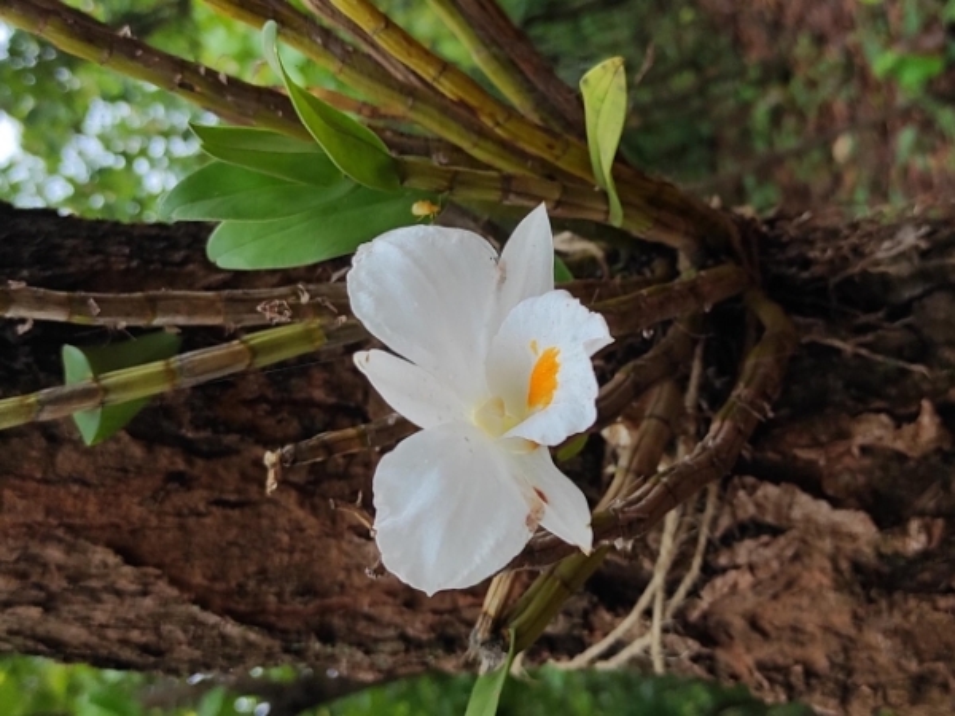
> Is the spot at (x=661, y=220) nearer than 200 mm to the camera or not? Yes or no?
No.
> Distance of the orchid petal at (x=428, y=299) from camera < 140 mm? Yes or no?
No.
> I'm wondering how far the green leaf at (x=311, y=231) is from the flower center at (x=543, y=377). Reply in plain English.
Straight line: 100 mm.
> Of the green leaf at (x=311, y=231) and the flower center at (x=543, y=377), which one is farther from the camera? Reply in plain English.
The more distant is the green leaf.
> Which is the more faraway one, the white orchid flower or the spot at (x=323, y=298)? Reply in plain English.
The spot at (x=323, y=298), by depth.
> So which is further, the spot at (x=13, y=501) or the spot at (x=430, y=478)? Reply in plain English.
The more distant is the spot at (x=13, y=501).
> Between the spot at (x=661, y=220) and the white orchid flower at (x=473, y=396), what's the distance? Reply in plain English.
That's roughly 135 mm.
